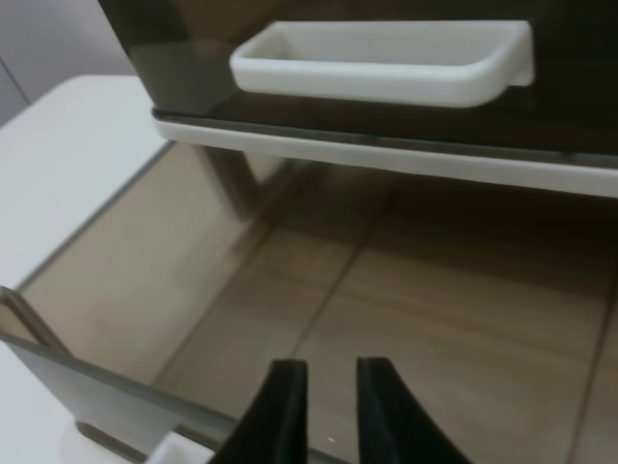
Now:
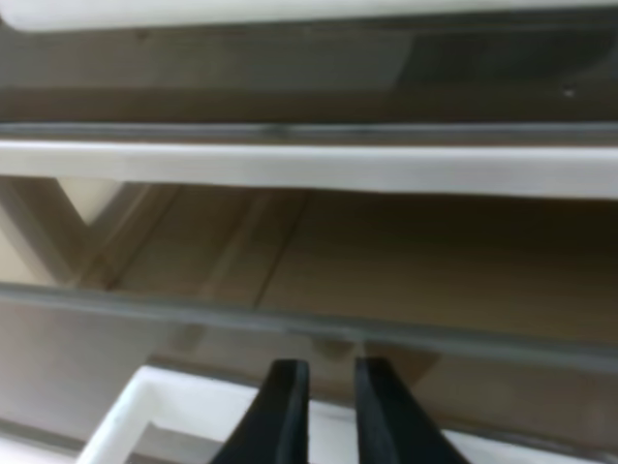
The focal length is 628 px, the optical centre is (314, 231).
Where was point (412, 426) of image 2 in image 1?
on the gripper
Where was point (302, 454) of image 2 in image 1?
on the gripper
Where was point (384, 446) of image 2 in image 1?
on the gripper
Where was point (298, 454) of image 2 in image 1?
on the gripper
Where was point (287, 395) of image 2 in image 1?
on the gripper
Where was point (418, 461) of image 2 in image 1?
on the gripper
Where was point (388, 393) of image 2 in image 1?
on the gripper
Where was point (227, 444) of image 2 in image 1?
on the gripper
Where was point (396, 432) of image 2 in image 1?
on the gripper
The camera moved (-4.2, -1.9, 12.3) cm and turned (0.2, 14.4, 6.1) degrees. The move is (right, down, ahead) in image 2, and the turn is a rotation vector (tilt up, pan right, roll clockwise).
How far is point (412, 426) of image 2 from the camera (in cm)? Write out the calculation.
Match in image 1: it moves with the camera, so can't triangulate
Estimated depth ≈ 9.0 cm
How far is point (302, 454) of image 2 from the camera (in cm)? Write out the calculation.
Match in image 1: it moves with the camera, so can't triangulate
Estimated depth ≈ 10.1 cm
